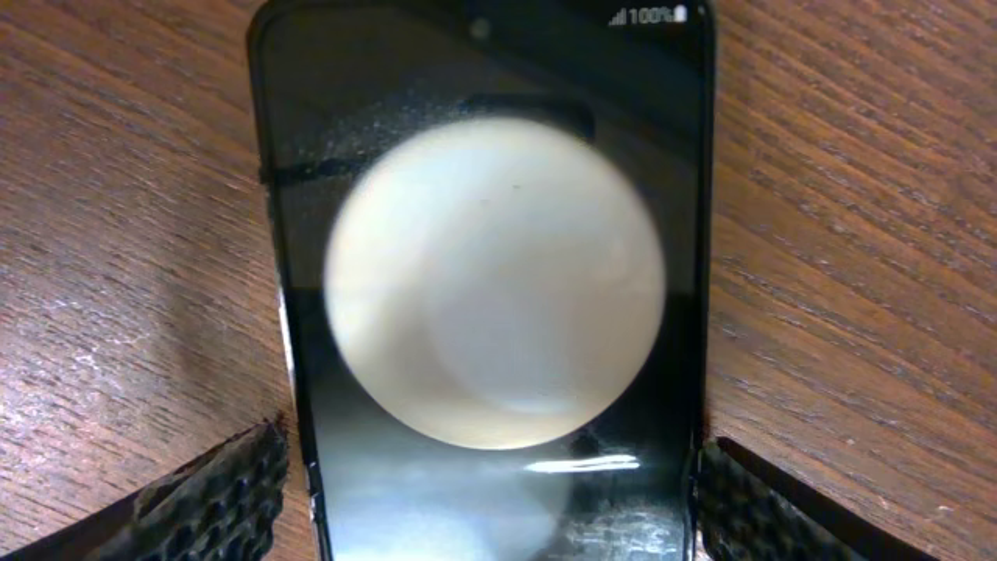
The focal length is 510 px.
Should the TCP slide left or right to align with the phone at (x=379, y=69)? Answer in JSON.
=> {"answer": "left"}
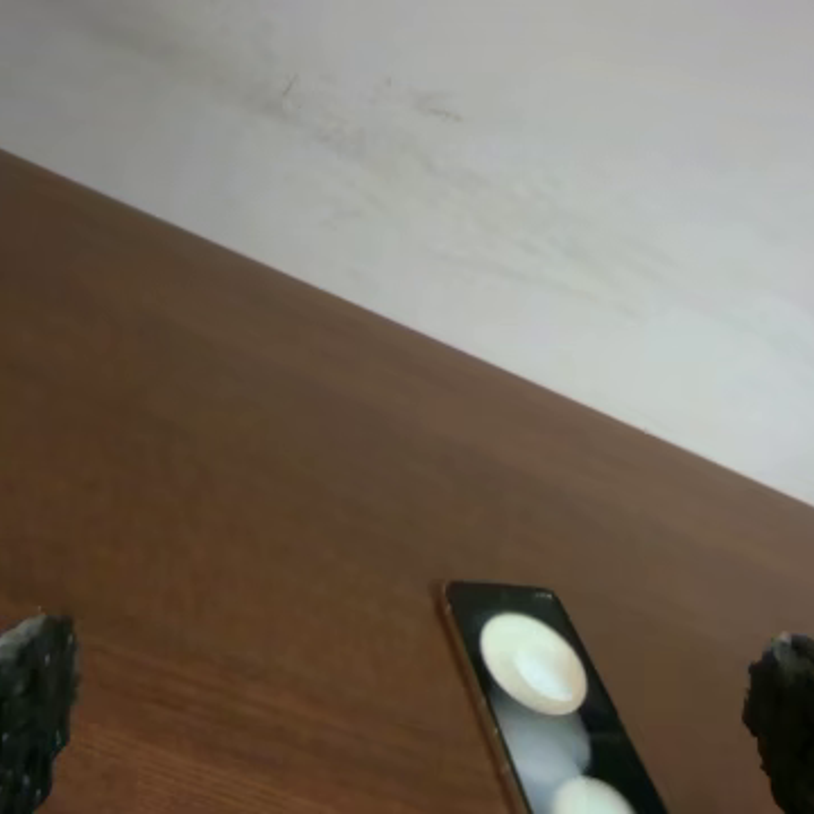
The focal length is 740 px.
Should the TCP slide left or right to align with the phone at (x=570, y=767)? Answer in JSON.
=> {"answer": "right"}
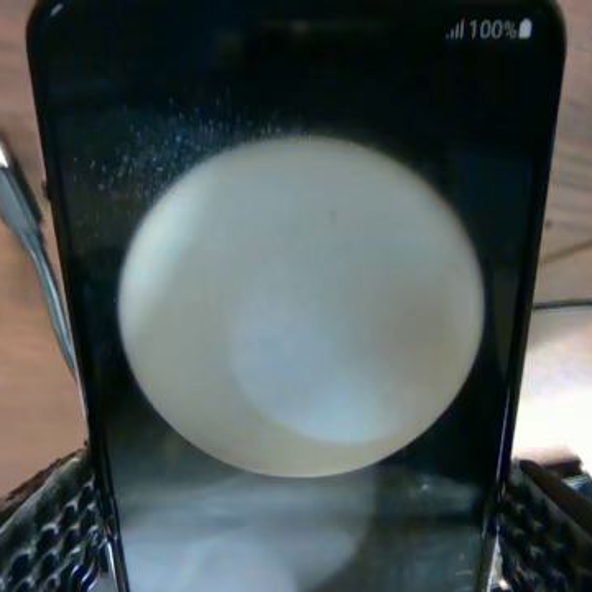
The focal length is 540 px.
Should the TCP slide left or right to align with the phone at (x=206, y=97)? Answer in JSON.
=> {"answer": "left"}
